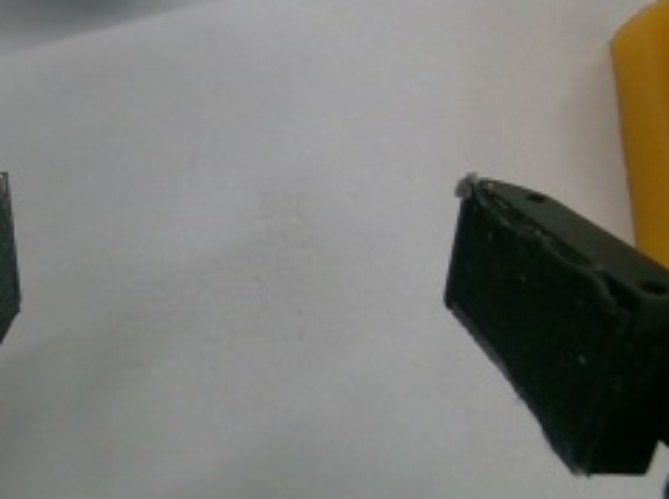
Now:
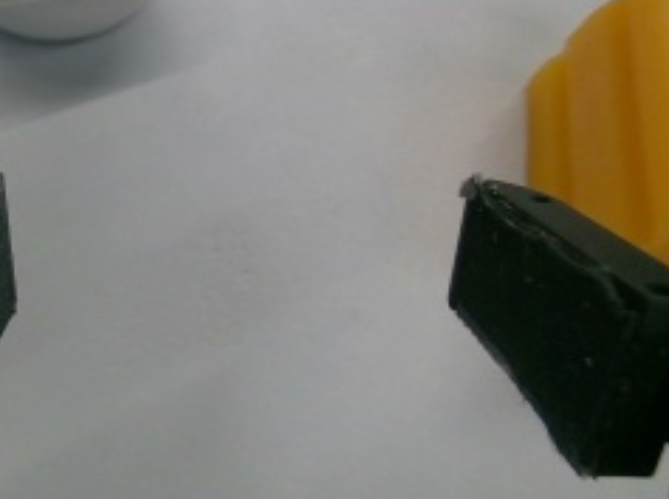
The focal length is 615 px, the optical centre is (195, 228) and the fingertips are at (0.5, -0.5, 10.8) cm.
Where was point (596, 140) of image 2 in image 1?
out of view
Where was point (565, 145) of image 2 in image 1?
out of view
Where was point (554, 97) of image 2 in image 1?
[657, 48]
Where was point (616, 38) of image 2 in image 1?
out of view
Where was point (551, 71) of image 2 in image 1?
[647, 21]
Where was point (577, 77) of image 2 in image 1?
out of view
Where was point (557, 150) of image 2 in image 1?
[668, 109]
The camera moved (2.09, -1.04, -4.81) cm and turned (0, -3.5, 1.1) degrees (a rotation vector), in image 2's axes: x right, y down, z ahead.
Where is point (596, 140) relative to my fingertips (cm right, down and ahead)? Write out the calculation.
In image 1: out of view, so can't triangulate
Depth by eye ≈ 20.0 cm
Right of the camera ≈ 13.2 cm
Down from the camera ≈ -2.9 cm
Offset = (right, down, depth) - fingertips = (13.2, -2.9, 20.0) - (0.5, -0.5, 10.8) = (12.7, -2.4, 9.2) cm
Would the fingertips close on that exact spot? no
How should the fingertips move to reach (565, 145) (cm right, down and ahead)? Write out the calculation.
In image 1: out of view, so can't triangulate
Depth by eye ≈ 21.8 cm
Right of the camera ≈ 13.3 cm
Down from the camera ≈ -3.0 cm
Offset = (right, down, depth) - fingertips = (13.3, -3.0, 21.8) - (0.5, -0.5, 10.8) = (12.8, -2.5, 11.0) cm
Would the fingertips close on that exact spot? no
